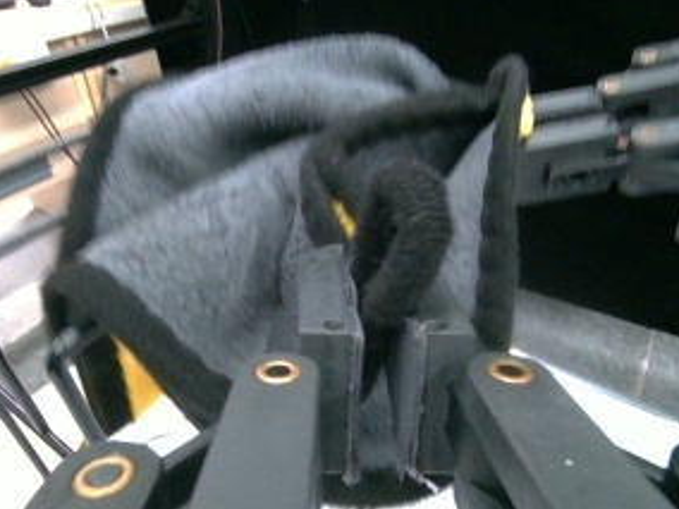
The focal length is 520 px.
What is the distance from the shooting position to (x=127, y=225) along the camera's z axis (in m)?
0.13

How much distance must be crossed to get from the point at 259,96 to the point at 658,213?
1232 millimetres

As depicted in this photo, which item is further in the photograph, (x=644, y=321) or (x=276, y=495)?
(x=644, y=321)

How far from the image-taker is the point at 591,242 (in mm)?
1278

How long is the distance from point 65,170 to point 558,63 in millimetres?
1225

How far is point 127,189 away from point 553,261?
4.498 ft

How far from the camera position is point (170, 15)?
121.6cm

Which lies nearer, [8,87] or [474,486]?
[474,486]

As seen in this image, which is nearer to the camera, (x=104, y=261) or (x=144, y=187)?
(x=104, y=261)

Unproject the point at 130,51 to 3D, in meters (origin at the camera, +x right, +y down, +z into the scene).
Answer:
(-0.444, -0.430, 1.076)

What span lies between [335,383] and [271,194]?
0.263 feet

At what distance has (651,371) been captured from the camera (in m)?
1.26

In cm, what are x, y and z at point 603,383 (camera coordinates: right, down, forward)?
(61.7, 30.3, 124.3)

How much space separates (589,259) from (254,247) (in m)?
1.33

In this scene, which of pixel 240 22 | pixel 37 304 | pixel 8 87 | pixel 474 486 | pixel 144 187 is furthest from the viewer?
pixel 37 304

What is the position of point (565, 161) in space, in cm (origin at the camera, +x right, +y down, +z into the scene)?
(6.9, -2.9, 16.3)

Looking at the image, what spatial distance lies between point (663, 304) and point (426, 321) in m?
1.42

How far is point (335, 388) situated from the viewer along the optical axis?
77mm

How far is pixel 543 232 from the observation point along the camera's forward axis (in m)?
1.33

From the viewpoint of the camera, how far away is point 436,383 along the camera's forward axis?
7.8cm

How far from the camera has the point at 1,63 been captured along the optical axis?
1.14 metres

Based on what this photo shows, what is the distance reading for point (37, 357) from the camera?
1.29 m

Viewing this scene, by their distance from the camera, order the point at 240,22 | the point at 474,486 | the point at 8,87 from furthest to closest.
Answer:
the point at 240,22 → the point at 8,87 → the point at 474,486
